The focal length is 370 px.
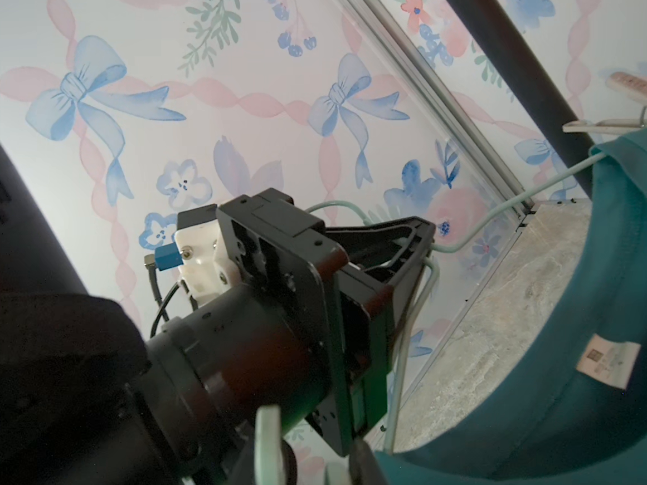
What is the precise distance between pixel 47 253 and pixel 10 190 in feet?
0.050

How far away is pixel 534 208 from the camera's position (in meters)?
0.710

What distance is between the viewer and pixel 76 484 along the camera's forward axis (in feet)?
0.316

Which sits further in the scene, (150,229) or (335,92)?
(335,92)

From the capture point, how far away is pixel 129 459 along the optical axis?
0.335 feet

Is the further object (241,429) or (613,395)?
(613,395)

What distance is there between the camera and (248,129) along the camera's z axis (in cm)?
58.0

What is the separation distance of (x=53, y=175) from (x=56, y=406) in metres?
0.508

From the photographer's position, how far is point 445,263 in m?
0.713

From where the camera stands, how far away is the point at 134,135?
0.521 meters

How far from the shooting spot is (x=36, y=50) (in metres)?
0.476

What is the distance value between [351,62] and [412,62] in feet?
0.341

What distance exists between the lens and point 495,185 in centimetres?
72.5

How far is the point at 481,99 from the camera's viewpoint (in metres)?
0.631

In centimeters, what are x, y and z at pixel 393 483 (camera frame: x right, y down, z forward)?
(2.4, 7.9, 13.1)

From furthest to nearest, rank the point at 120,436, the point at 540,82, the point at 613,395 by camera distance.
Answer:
the point at 540,82 > the point at 613,395 > the point at 120,436

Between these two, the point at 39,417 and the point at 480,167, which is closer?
the point at 39,417

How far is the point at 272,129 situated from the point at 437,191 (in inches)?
12.69

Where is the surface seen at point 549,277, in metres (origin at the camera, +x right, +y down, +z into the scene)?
(0.338, 0.049, 0.567)

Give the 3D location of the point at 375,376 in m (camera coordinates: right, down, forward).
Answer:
(0.020, 0.050, 0.150)

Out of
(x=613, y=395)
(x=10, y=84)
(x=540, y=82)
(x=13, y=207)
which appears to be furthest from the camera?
(x=10, y=84)

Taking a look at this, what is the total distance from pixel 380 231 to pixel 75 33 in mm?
528

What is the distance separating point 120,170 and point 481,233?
2.082ft
